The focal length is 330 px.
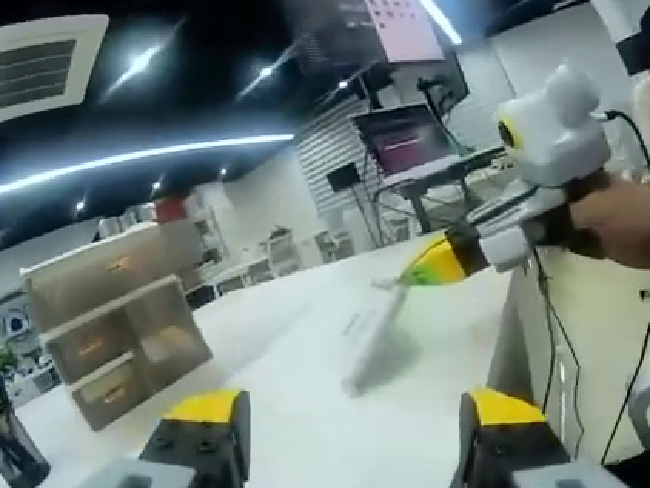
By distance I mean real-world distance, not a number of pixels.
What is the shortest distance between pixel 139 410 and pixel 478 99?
515.0 cm

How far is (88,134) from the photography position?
2.745m

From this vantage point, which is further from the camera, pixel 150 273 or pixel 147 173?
pixel 147 173

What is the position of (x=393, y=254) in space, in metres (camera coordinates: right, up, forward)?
(0.152, -0.024, 0.712)

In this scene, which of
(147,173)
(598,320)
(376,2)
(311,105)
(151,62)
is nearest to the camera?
(376,2)

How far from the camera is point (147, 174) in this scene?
15.125 feet

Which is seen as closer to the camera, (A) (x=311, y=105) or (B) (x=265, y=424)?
(B) (x=265, y=424)

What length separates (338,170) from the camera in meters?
5.418

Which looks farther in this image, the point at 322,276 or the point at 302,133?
the point at 302,133

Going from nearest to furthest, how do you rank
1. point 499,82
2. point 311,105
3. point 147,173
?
1. point 499,82
2. point 147,173
3. point 311,105

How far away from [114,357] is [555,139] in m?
0.508

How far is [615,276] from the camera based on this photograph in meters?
1.266

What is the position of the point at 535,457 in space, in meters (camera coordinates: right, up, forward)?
(0.052, -0.056, 0.057)

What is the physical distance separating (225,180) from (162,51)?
158.79 inches

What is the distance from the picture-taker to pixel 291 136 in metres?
5.788

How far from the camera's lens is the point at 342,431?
192mm

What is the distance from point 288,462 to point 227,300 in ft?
3.173

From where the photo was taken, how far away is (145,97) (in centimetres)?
282.6

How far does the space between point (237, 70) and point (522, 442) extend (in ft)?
12.740

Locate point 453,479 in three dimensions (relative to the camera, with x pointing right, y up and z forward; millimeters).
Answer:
(58, -112, 115)

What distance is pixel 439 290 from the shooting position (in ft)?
1.225

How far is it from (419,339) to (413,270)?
0.086 metres

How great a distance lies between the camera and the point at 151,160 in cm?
433.8
